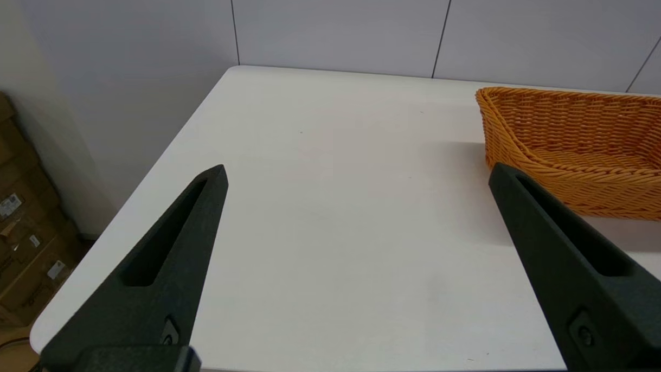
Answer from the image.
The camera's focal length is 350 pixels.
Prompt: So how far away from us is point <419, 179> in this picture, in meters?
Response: 0.453 meters.

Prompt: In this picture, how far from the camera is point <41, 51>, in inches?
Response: 28.3 inches.

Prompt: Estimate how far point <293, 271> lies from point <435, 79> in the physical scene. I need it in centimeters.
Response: 54.2 centimeters.

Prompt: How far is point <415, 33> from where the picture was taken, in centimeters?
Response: 66.0 centimeters.

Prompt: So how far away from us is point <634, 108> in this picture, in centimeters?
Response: 47.0 centimeters.

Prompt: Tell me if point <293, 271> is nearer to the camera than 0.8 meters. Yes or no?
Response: Yes.

